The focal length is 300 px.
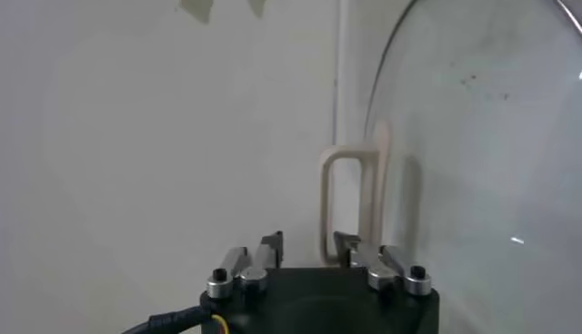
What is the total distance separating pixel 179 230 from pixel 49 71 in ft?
1.359

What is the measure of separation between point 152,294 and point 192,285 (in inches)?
3.88

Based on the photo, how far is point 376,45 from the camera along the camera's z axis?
32.0 cm

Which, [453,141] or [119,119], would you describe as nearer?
[453,141]

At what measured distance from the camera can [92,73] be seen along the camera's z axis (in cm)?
59.6

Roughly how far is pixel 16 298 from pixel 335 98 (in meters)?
0.857

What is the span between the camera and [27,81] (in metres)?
0.599

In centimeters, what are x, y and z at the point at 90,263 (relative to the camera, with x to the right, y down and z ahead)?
(-46.5, 21.5, 67.6)

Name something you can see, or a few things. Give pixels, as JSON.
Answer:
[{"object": "lid handle", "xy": [357, 204]}]

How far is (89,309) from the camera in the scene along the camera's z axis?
69.9cm

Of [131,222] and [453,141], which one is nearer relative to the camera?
[453,141]

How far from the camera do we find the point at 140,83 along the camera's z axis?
60.1cm

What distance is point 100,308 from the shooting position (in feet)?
2.291

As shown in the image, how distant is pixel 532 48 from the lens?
0.116 metres

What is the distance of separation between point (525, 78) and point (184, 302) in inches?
29.82

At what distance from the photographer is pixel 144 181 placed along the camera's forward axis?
2.099ft

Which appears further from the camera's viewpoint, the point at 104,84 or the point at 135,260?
the point at 135,260

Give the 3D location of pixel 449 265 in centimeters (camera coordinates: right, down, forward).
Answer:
(9.1, 5.6, 17.4)
